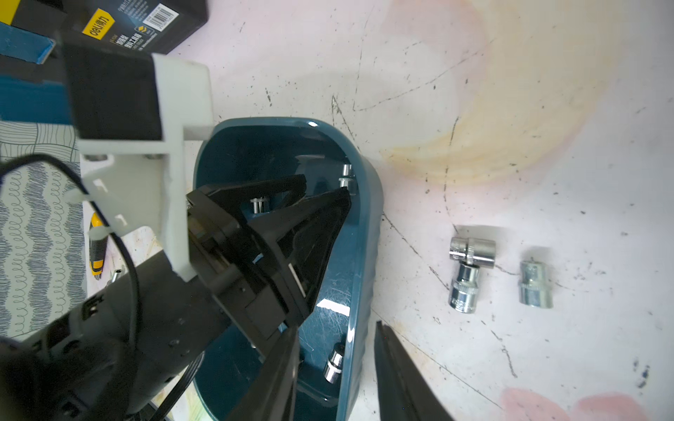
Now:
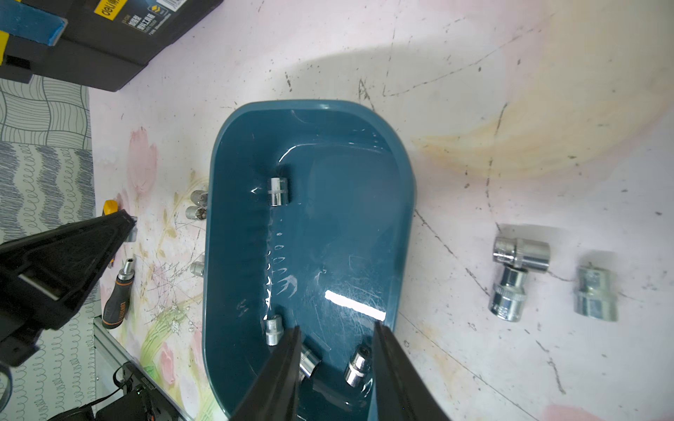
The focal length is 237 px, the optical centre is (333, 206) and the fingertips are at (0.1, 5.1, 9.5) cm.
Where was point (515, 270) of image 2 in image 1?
[468, 267]
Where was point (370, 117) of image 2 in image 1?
[333, 134]
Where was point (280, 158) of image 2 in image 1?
[261, 168]
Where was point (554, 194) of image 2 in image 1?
[500, 198]
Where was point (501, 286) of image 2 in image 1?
[458, 282]
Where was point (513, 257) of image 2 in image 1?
[465, 254]
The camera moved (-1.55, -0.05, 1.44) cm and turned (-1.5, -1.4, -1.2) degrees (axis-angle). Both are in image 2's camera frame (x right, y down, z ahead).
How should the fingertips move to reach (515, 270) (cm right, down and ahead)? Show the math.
In image 1: (468, 267)
Lens distortion: small
With the camera's turn undone = (468, 267) rotated by (1.5, 1.4, 1.2) degrees = (474, 264)
Shift in x = 474 - 515 = -41 px
Pixels from centre = 474 - 333 = 141 px
Depth = (focal length · move right - pixels from centre · move ahead) / shift = (237 · (-1.55) - 141 · 1.44) / (-41) = (-367.35 - 203.04) / (-41) = -570.39 / (-41) = 13.9 cm
Right of the camera ≈ 10.7 cm
Down from the camera ≈ 3.6 cm
From the fingertips = (right, down, depth) - fingertips = (10.7, 3.6, 13.9) - (0.1, 5.1, 9.5) = (10.6, -1.5, 4.4) cm
Between the fingers? no
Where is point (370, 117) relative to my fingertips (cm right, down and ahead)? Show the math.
In image 1: (333, 134)
Lens distortion: small
With the camera's turn undone = (333, 134) rotated by (1.5, 1.4, 1.2) degrees = (340, 127)
Shift in x = 340 - 370 = -30 px
Pixels from centre = 340 - 333 = 7 px
Depth = (focal length · move right - pixels from centre · move ahead) / shift = (237 · (-1.55) - 7 · 1.44) / (-30) = (-367.35 - 10.08) / (-30) = -377.43 / (-30) = 12.6 cm
Right of the camera ≈ 2.0 cm
Down from the camera ≈ -4.4 cm
From the fingertips = (right, down, depth) - fingertips = (2.0, -4.4, 12.6) - (0.1, 5.1, 9.5) = (1.9, -9.5, 3.1) cm
Between the fingers? no
